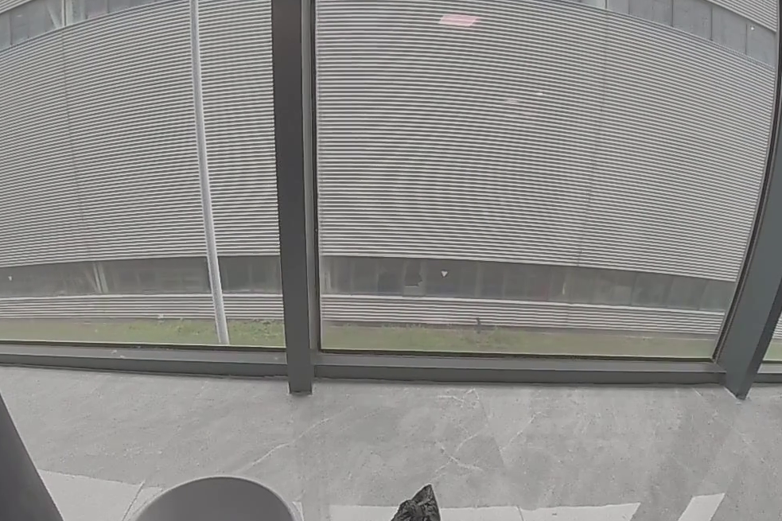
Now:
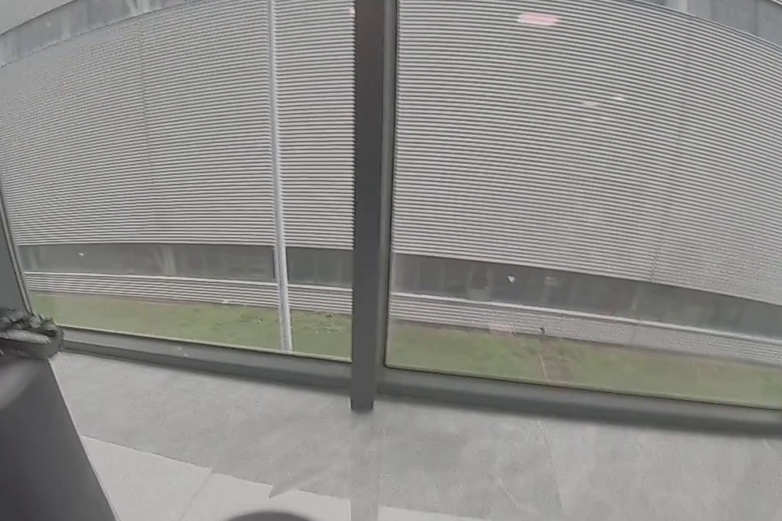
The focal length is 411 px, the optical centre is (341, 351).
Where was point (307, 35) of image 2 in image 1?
[229, 43]
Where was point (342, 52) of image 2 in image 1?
[263, 57]
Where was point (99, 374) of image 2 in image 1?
[36, 383]
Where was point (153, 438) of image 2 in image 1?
[96, 441]
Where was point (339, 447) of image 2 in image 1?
[280, 429]
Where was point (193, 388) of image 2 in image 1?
[133, 391]
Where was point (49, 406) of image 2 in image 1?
out of view
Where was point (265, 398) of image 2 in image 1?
[205, 393]
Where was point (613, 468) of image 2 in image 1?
[548, 426]
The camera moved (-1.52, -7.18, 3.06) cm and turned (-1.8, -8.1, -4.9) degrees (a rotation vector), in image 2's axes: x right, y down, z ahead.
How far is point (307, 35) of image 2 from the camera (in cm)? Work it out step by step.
Match in image 1: (229, 43)
Lens distortion: too large to triangulate
Depth ≈ 80.3 cm
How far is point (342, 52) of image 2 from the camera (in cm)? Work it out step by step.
Match in image 1: (263, 57)
Lens distortion: too large to triangulate
Depth ≈ 81.2 cm
